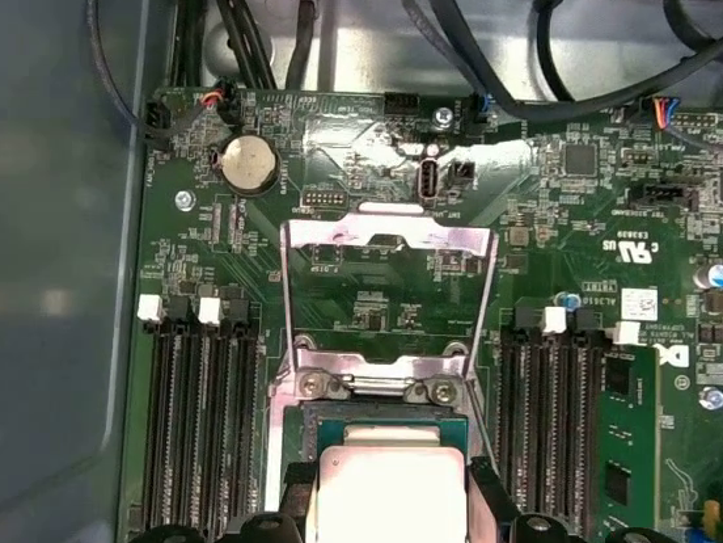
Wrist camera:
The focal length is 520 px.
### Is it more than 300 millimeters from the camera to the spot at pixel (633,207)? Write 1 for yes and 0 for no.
0

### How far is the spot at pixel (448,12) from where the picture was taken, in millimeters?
141 millimeters

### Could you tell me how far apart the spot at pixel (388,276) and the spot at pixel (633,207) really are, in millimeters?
94 millimeters

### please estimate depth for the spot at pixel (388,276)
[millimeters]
190 millimeters

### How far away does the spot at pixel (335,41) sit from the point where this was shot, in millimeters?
213 millimeters

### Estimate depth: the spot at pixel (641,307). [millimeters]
188 millimeters

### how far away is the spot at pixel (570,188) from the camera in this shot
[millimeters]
192 millimeters

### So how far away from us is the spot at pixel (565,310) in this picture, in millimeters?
176 millimeters

